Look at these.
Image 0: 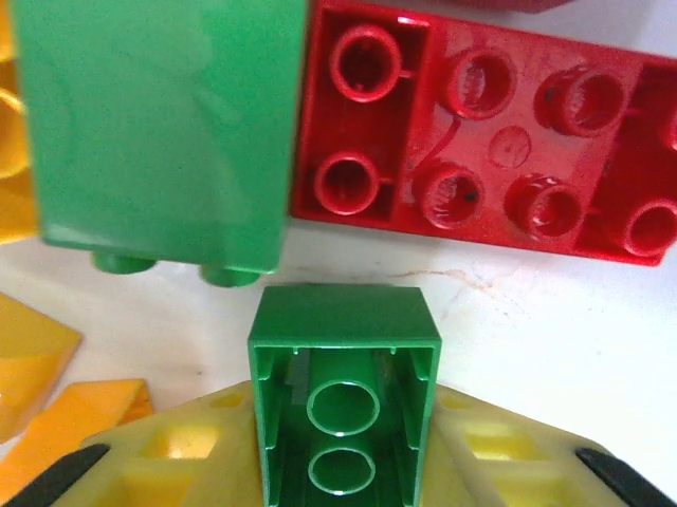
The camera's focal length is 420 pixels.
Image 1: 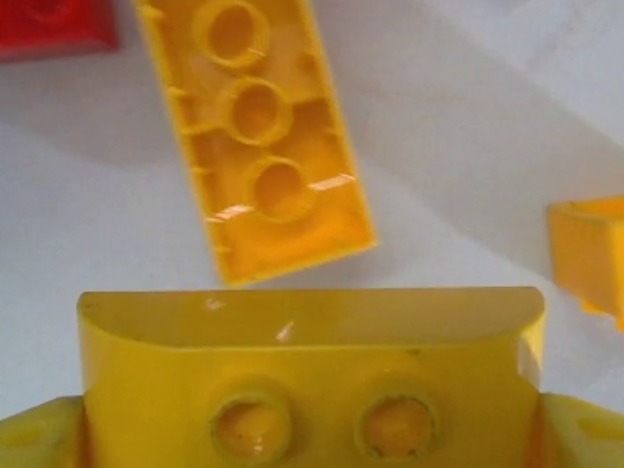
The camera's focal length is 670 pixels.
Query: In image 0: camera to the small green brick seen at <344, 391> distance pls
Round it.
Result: Its depth is about 0.08 m.
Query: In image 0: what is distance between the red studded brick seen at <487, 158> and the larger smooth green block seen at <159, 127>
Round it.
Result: Approximately 0.05 m.
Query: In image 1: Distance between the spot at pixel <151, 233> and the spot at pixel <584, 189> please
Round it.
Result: Around 0.10 m.
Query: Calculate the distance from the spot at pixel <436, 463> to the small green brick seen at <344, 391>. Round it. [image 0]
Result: Looks like 0.02 m.
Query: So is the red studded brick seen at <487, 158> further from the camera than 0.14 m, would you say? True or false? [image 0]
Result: false
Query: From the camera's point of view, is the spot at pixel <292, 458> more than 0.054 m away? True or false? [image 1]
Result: true
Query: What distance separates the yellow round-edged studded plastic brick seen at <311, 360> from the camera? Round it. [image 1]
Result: Estimated at 0.08 m.
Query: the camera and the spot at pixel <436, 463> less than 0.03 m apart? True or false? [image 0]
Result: false
